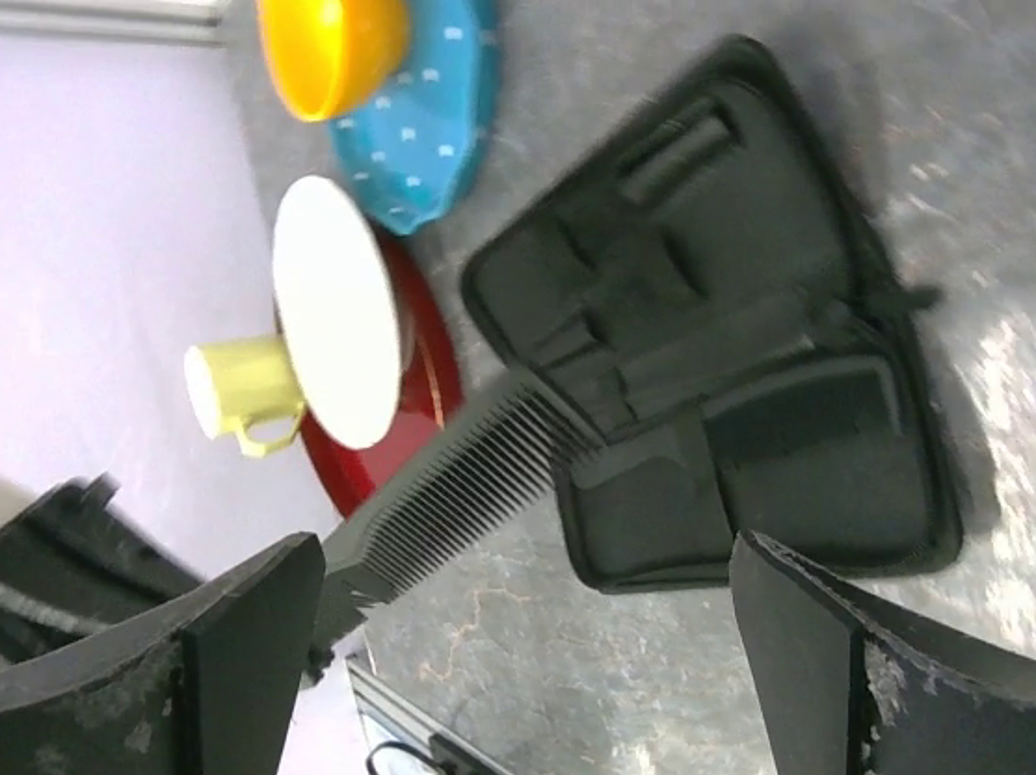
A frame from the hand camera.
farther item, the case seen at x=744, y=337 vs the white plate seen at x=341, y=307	white plate
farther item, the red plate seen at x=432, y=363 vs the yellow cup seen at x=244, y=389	yellow cup
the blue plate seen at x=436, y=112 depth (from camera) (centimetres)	44.6
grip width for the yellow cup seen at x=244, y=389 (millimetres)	93
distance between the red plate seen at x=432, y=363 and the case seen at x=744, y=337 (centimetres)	25.0
